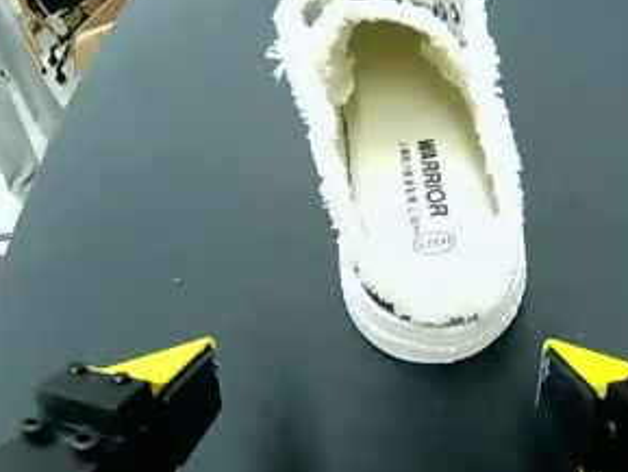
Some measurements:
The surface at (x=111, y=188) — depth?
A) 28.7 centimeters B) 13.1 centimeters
A)
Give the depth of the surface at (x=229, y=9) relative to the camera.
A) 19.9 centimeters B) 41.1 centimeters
B)
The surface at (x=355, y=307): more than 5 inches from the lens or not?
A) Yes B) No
A)
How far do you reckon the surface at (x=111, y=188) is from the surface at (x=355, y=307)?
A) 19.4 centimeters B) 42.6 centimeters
A)
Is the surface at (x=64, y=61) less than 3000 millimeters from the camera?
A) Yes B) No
A)
